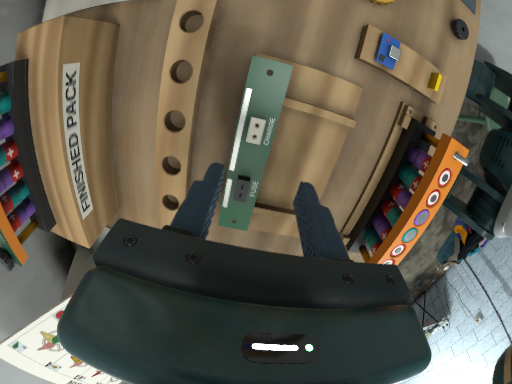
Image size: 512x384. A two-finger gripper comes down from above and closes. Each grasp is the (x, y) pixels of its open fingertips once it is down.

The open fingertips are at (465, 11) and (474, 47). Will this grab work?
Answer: No

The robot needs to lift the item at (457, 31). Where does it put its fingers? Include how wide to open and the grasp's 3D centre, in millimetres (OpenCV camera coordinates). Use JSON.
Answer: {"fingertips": [[451, 10], [461, 48]], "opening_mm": 48, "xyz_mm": [232, -188, 108]}

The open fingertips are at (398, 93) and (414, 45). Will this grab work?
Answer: Yes

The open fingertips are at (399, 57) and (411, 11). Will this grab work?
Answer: No

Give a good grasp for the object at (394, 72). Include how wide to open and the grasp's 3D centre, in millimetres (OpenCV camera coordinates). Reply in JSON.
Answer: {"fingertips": [[398, 92], [412, 42]], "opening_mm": 59, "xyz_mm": [148, -124, 145]}

